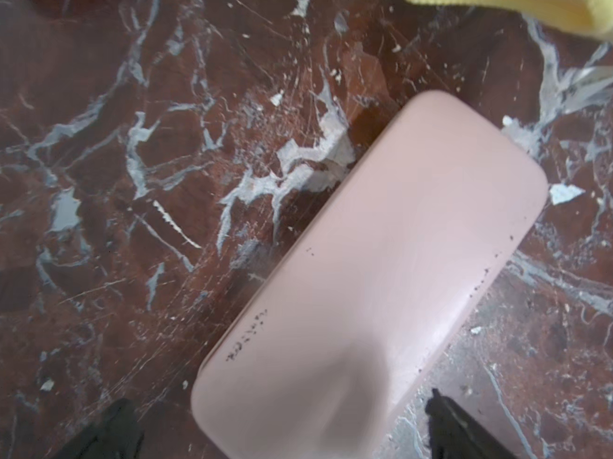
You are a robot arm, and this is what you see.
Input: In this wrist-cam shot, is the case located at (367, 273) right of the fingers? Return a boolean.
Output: True
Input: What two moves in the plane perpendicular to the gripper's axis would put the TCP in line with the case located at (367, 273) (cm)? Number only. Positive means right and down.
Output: [3.3, -2.1]
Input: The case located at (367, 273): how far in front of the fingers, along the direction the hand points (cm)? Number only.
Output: 4.1
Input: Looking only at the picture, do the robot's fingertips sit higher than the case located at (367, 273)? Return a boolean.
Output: False
